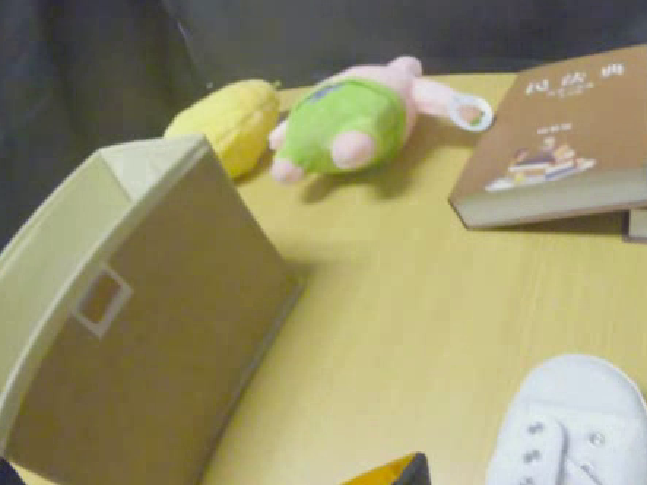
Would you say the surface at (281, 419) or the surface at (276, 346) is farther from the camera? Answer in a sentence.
The surface at (276, 346) is more distant.
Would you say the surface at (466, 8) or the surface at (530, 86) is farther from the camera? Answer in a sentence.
The surface at (466, 8) is more distant.
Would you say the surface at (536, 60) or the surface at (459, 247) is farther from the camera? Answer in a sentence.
The surface at (536, 60) is more distant.
